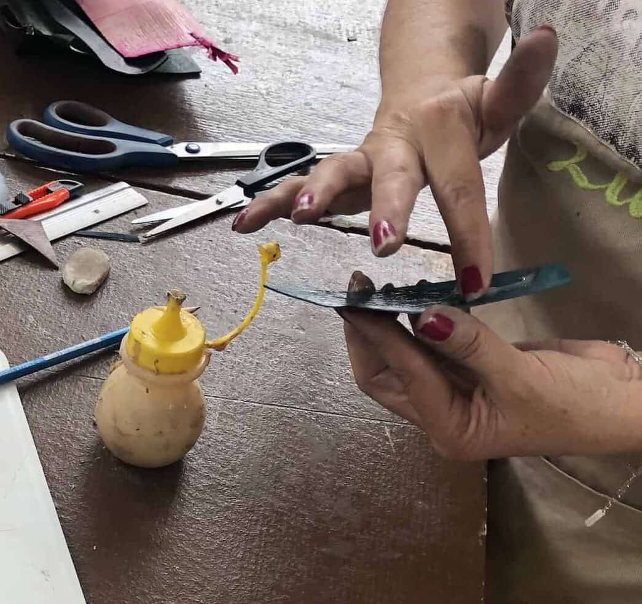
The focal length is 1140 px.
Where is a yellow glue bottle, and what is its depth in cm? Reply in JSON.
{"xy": [163, 380], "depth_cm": 56.2}
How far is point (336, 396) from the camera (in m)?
0.679
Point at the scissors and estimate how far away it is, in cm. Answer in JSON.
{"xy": [117, 142], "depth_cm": 77.3}
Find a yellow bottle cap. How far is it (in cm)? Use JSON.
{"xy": [166, 338], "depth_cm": 55.7}
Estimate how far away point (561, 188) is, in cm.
66.0
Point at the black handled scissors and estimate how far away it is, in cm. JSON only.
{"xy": [244, 184], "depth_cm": 77.0}
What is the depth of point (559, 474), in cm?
74.2
